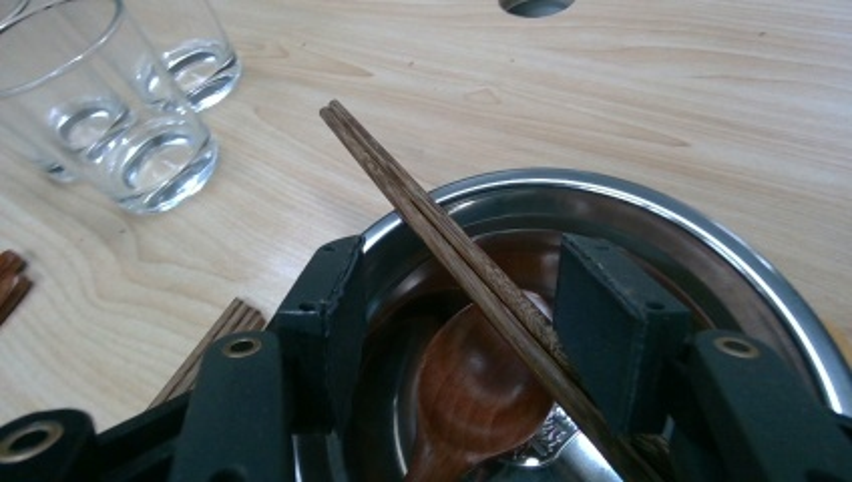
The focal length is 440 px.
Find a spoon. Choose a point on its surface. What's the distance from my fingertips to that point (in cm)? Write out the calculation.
Where the fingertips would meet: pixel (459, 266), depth ≈ 11.2 cm
Spoon: pixel (483, 400), depth ≈ 12.8 cm
Forward = object depth − fingertip depth = 12.8 − 11.2 = 1.6 cm
Right of the fingertips ≈ 0.8 cm
Down from the fingertips ≈ 4.0 cm
Distance = √(forward² + right² + down²) = √(1.6² + 0.8² + 4.0²) = 4.4 cm
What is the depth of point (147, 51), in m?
0.20
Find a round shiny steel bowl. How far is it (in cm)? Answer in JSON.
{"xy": [515, 207], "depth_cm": 14.3}
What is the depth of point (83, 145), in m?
0.19
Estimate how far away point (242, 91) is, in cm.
28.2
